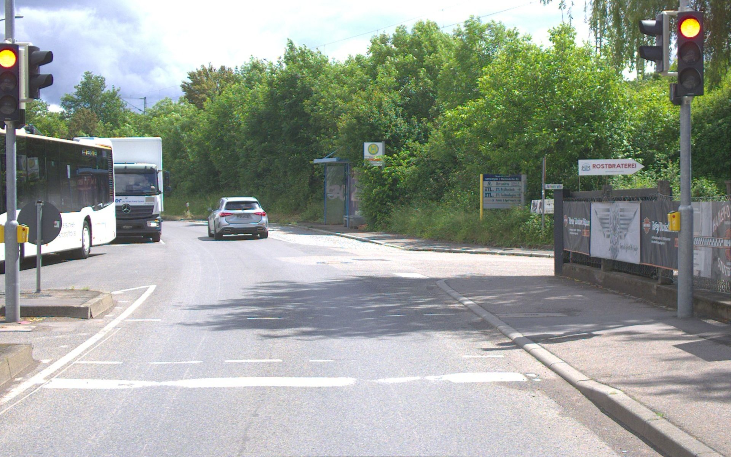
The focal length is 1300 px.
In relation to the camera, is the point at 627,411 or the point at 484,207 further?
the point at 484,207

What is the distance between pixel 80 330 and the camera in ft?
47.7

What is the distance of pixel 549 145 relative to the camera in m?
40.2

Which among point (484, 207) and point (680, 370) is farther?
point (484, 207)

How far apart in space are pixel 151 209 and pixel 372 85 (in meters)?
14.9

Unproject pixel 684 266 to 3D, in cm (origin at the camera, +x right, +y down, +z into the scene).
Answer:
(371, 49, 1505)

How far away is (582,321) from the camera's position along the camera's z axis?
14.4 m

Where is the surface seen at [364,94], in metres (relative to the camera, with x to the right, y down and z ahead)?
(0.07, -5.56, 56.59)

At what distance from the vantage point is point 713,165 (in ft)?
134

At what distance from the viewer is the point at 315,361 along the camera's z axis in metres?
12.0

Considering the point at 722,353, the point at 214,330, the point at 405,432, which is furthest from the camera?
the point at 214,330

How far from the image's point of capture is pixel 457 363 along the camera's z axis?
11.7 metres

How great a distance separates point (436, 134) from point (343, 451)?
44.2m

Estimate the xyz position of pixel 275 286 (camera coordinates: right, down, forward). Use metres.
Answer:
(-1.45, 1.03, 21.69)

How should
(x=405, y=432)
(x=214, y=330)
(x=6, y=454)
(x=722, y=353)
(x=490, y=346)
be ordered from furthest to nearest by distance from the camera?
(x=214, y=330) → (x=490, y=346) → (x=722, y=353) → (x=405, y=432) → (x=6, y=454)

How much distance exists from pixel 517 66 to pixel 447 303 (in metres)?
24.7

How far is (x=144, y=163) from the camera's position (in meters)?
44.7

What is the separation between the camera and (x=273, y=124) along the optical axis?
224 ft

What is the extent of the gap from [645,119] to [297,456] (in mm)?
33660

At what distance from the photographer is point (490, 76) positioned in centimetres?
4500

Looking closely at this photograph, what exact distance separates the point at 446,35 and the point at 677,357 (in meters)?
43.7

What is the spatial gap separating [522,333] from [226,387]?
13.5ft

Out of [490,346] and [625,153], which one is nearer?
[490,346]
